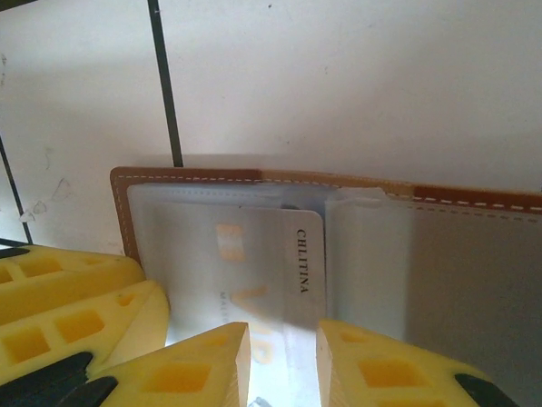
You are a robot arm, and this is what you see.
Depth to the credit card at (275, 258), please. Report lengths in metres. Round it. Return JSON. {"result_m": 0.10}
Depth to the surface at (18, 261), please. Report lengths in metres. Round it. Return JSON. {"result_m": 0.11}
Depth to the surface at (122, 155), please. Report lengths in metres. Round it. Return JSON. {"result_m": 0.13}
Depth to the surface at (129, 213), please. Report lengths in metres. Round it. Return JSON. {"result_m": 0.13}
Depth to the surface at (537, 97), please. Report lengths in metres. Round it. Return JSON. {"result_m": 0.07}
